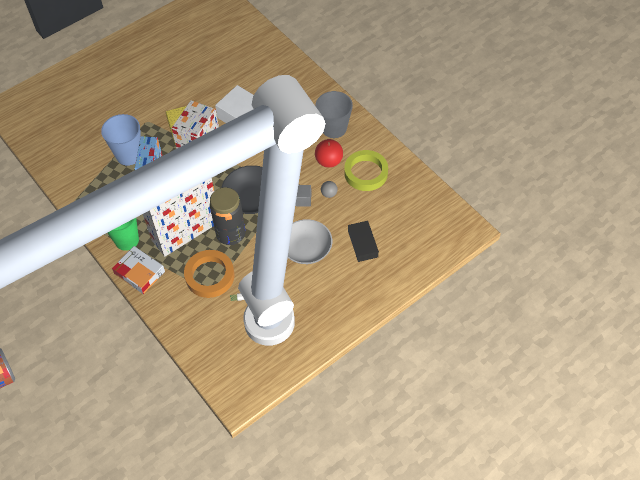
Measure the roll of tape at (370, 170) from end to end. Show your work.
Physical span ≈ 10.2 cm
Opposite edges: (344, 170), (387, 170)
Apparent span = 387 − 344 = 43 px
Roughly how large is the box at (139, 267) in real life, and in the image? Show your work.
Physical span ≈ 7.5 cm
Opposite edges: (129, 283), (148, 256)
Apparent span = √((148 − 129)² + (283 − 256)²) = 33 px
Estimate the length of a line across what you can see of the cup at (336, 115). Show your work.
Physical span ≈ 11.2 cm
Opposite edges: (330, 91), (342, 135)
Apparent span = √((342 − 330)² + (135 − 91)²) = 46 px
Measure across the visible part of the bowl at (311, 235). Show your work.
Physical span ≈ 10.5 cm
Opposite edges: (307, 263), (314, 220)
Apparent span = √((314 − 307)² + (263 − 220)²) = 44 px
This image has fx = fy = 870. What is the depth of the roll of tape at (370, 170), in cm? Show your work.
Distance = focal length × physical span / apparent span = 870 × 10.2 / 43 = 206.4 cm
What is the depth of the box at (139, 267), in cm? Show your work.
Distance = focal length × physical span / apparent span = 870 × 7.5 / 33 = 197.7 cm
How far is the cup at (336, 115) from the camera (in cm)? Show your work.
Distance = focal length × physical span / apparent span = 870 × 11.2 / 46 = 211.8 cm
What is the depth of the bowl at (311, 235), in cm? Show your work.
Distance = focal length × physical span / apparent span = 870 × 10.5 / 44 = 207.6 cm
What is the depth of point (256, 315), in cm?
175.7
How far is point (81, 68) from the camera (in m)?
2.30
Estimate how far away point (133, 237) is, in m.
1.97
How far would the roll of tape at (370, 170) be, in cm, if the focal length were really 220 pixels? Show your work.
Distance = focal length × physical span / apparent span = 220 × 10.2 / 43 = 52.2 cm
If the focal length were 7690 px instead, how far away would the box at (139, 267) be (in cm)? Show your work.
Distance = focal length × physical span / apparent span = 7690 × 7.5 / 33 = 1747.7 cm
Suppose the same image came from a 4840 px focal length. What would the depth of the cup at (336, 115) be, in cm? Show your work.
Distance = focal length × physical span / apparent span = 4840 × 11.2 / 46 = 1178.4 cm
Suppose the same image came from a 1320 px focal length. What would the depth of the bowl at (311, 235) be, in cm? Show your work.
Distance = focal length × physical span / apparent span = 1320 × 10.5 / 44 = 315.0 cm
